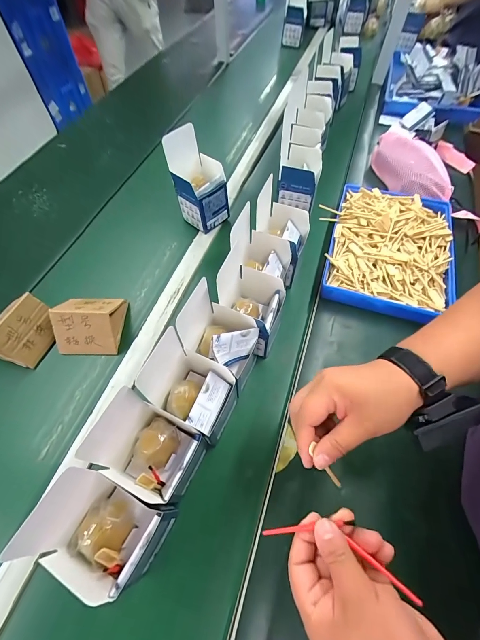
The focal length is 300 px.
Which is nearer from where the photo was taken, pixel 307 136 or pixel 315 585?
pixel 315 585

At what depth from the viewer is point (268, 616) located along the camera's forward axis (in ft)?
1.198

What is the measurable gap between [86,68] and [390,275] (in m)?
2.675

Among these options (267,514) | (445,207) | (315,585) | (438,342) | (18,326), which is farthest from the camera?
(445,207)

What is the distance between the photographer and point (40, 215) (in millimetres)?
685

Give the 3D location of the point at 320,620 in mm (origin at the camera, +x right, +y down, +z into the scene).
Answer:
(61, 228, 223)

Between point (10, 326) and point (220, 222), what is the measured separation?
0.451 m

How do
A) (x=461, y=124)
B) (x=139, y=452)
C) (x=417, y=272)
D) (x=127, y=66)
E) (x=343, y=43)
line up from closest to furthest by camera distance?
(x=139, y=452)
(x=417, y=272)
(x=461, y=124)
(x=343, y=43)
(x=127, y=66)

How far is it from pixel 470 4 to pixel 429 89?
0.509 m

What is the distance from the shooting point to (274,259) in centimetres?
52.5

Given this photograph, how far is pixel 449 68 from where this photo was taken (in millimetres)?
914

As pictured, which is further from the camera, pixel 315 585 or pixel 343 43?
pixel 343 43

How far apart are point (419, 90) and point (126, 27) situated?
1.596 m

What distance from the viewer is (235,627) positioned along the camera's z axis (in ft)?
1.127

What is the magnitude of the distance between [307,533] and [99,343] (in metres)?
0.421

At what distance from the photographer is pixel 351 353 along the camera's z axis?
520 millimetres

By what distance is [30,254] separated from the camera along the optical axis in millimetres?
635

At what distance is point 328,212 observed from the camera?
2.068ft

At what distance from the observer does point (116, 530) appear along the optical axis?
0.324 metres

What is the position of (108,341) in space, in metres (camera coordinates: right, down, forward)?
(-0.230, 0.038, 0.516)

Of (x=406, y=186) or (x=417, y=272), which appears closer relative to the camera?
(x=417, y=272)

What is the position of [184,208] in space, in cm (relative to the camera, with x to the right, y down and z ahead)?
(-12.2, -24.8, 65.3)

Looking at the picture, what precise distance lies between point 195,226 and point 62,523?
576mm
